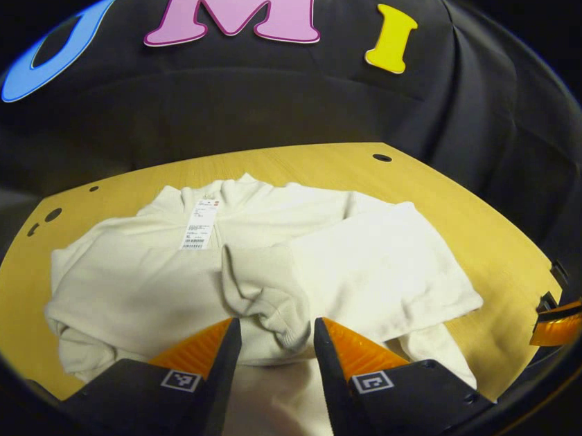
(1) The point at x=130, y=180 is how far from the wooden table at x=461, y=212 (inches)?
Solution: 27.8 inches
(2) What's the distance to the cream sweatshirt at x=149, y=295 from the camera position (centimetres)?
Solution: 16.8 centimetres
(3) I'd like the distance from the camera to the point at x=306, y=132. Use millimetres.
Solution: 532 millimetres
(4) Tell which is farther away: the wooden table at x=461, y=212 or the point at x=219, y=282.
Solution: the wooden table at x=461, y=212
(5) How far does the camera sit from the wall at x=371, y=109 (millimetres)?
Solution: 536 millimetres
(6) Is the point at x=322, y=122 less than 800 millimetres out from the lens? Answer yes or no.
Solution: yes
